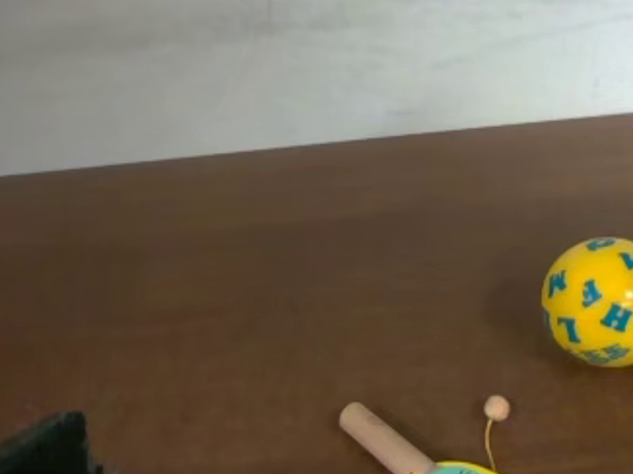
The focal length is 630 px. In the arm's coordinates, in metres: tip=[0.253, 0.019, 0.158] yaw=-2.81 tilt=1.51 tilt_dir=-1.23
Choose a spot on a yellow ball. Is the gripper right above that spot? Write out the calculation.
Yellow ball: at (606, 296)
Where the gripper would land: below the image
Error right in the image ≈ 0.090 m
Error up in the image ≈ 0.187 m
Image right, in the arm's axes = (cos(yaw), sin(yaw)) = (cos(-2.81), sin(-2.81)) = (-0.946, -0.326)
Image up, in the arm's axes = (-sin(yaw), cos(yaw)) = (0.326, -0.946)
Move = error right × image right + error up × image up = 0.090 × (-0.946, -0.326) + 0.187 × (0.326, -0.946) = (-0.024, -0.206) m
Target = tip + move = (0.253, 0.019) + (-0.024, -0.206) = (0.229, -0.187) m
Length of the move = √((-0.024)² + (-0.206)²) = 0.207 m
Lined up (within 0.02 m)? 0.207 ≥ 0.02, so no
